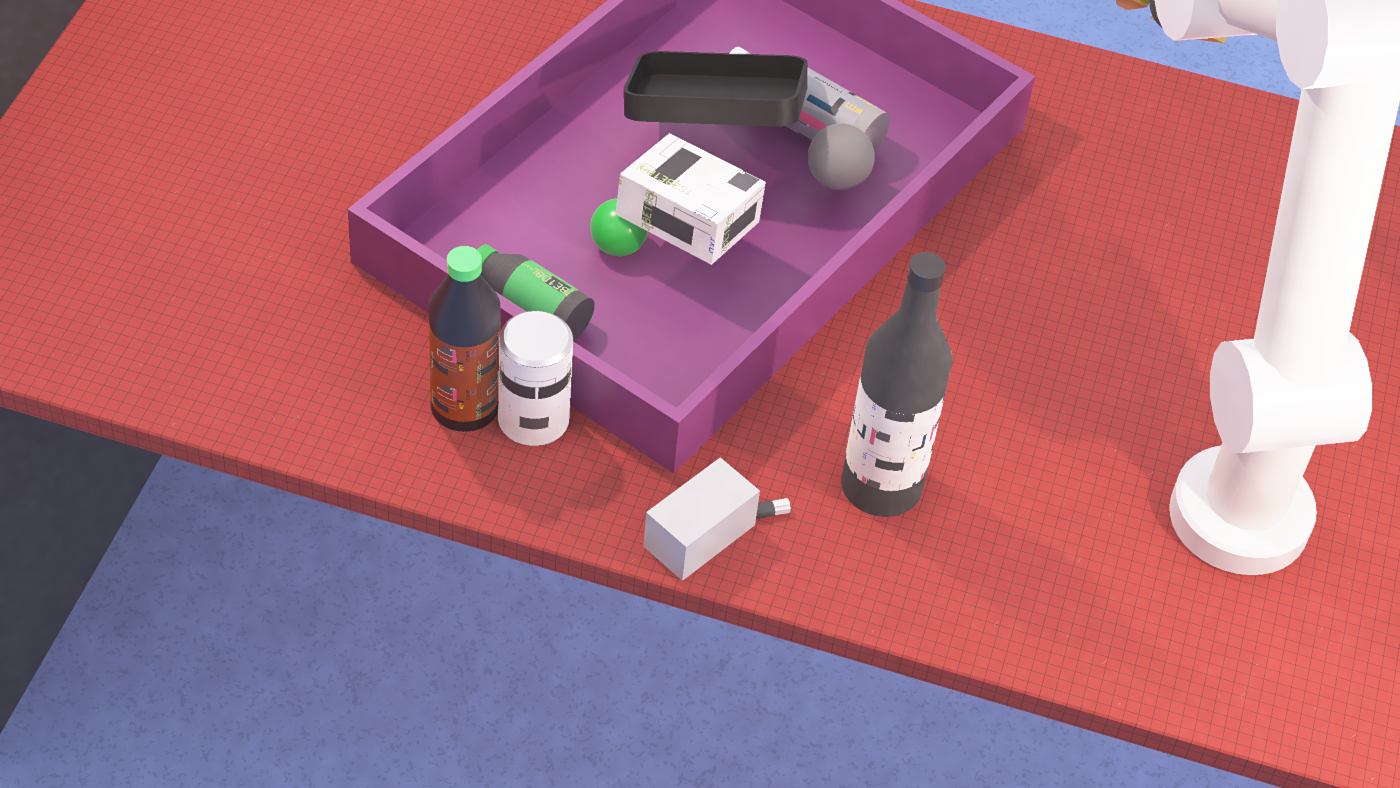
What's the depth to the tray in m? 2.52
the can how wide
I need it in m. 0.06
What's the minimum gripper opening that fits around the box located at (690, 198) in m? 0.13
